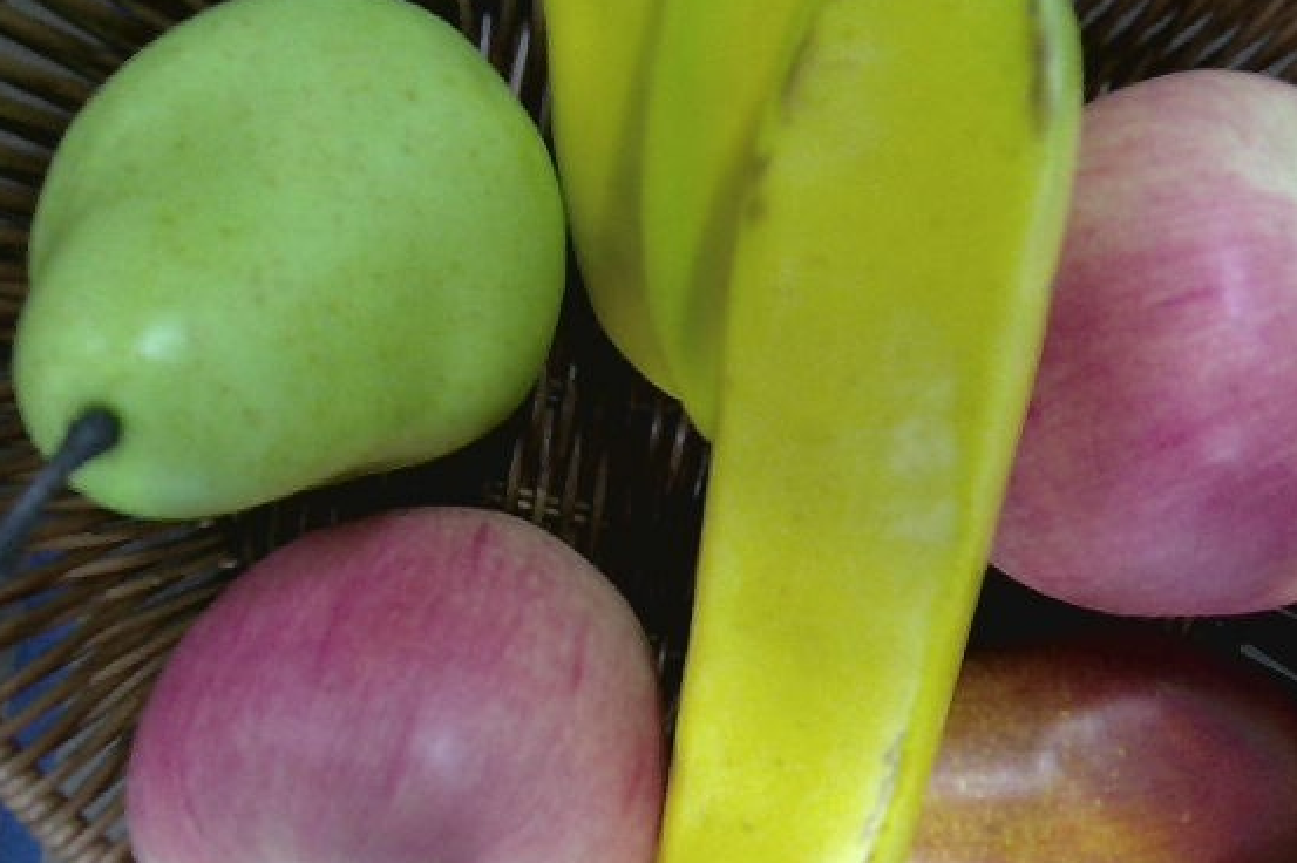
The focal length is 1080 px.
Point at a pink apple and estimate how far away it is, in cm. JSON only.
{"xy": [395, 777], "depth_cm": 14.2}
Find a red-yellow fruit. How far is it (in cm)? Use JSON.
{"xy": [1129, 789], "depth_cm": 18.2}
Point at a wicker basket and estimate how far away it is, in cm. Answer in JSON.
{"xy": [41, 664], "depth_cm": 18.2}
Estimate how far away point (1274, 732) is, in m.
0.190
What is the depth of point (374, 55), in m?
0.136
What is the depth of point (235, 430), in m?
0.118
